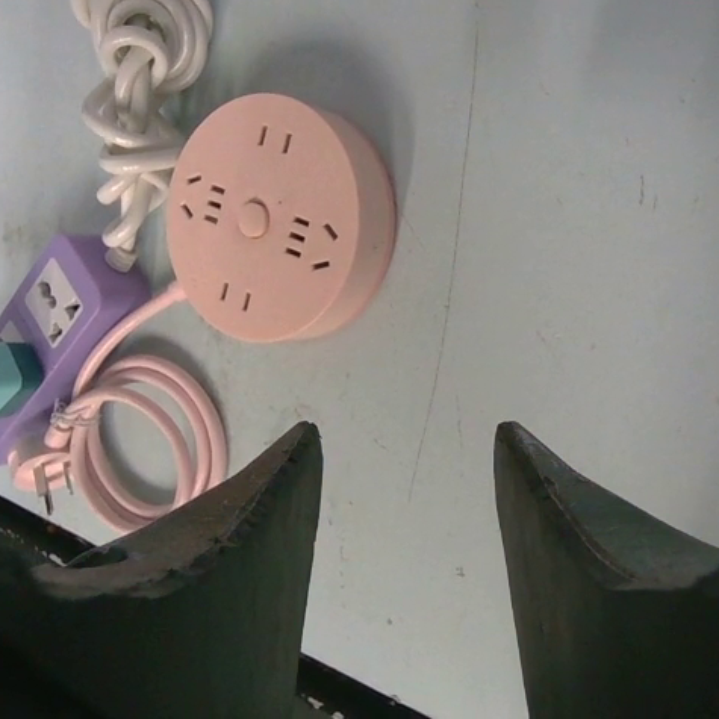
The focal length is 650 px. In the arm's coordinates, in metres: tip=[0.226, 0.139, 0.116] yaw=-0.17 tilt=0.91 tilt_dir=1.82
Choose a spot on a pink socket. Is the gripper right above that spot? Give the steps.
Pink socket: at (280, 205)
Where the gripper would land: (548, 382)
Gap right in the picture ≈ -0.098 m
Gap up in the picture ≈ 0.070 m
Picture right, in the arm's axes = (cos(yaw), sin(yaw)) = (cos(-0.17), sin(-0.17)) = (0.986, -0.169)
Picture up, in the arm's axes = (-sin(yaw), cos(yaw)) = (0.169, 0.986)
Move = gap right × picture right + gap up × picture up = -0.098 × (0.986, -0.169) + 0.070 × (0.169, 0.986) = (-0.085, 0.086) m
Goal = tip + move = (0.226, 0.139) + (-0.085, 0.086) = (0.141, 0.225) m
Distance to move = √((-0.085)² + 0.086²) = 0.121 m
Lined up (within 0.02 m)? 0.121 ≥ 0.02, so no
